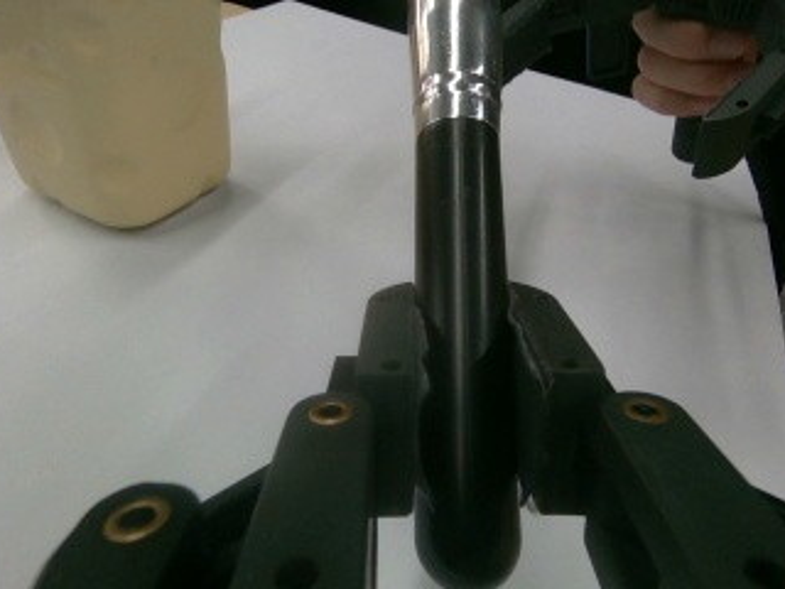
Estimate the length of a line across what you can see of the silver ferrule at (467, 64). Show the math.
Physical size ≈ 1.5 cm
Edges: (414, 66), (502, 63)
Size in pixels = √((502 - 414)² + (66 - 63)²) = 88 px
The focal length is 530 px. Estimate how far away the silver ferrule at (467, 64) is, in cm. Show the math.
Depth = focal length × physical size / size in pixels = 530 × 1.5 / 88 = 9.0 cm
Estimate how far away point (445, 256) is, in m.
0.080
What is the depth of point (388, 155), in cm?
35.6
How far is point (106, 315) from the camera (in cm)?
21.7
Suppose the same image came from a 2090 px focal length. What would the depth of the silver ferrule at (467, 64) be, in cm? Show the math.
Depth = focal length × physical size / size in pixels = 2090 × 1.5 / 88 = 35.6 cm
